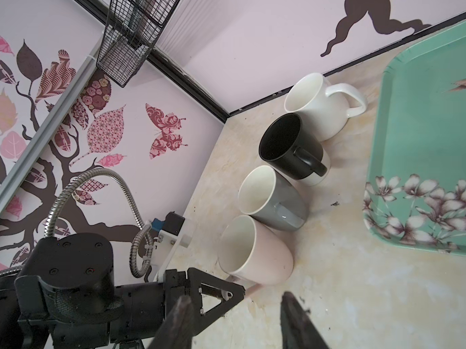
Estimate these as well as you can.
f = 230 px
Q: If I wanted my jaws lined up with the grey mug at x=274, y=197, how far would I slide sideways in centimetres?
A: 5.9 cm to the right
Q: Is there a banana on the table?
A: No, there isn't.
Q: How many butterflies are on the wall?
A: One
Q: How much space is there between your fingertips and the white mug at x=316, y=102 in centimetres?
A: 35.3 cm
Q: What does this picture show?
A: A row of differently coloured mugs stands on a pale surface beside a green floral tray, with a black robot arm nearby and a pink wall decorated with a tree and leaves behind.
